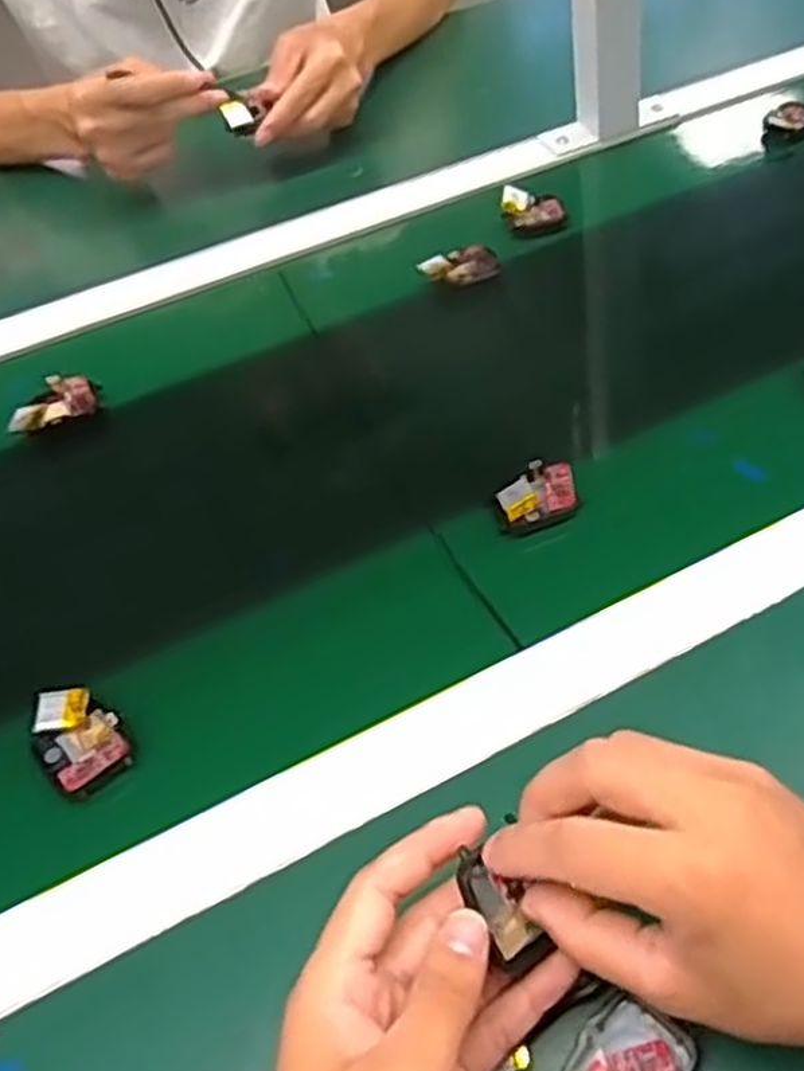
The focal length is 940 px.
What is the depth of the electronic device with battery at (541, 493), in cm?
52.8
